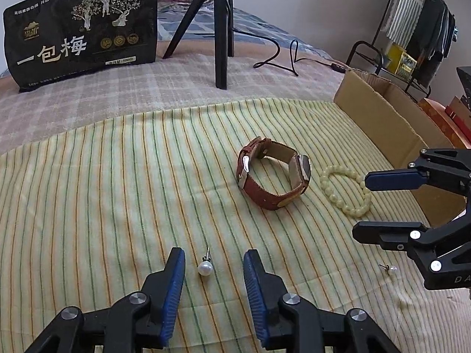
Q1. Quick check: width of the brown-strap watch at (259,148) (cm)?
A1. About 5.5 cm.

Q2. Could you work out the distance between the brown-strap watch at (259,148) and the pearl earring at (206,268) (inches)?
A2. About 4.3 in.

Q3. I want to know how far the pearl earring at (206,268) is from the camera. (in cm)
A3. About 12.7 cm.

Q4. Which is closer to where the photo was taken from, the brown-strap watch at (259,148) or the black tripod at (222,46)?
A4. The brown-strap watch.

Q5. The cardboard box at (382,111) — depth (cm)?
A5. About 21.6 cm.

